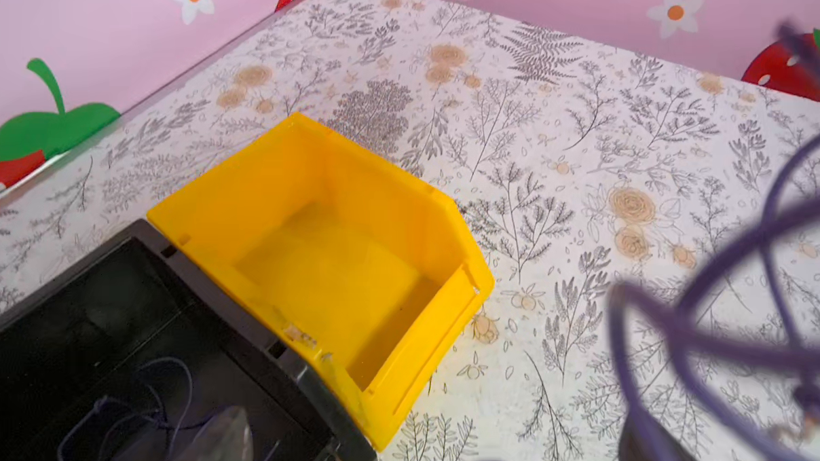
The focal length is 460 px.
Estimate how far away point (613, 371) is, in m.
0.289
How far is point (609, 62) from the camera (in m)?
0.518
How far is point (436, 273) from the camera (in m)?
0.317
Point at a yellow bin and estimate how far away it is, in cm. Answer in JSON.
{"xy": [369, 194], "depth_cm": 31.9}
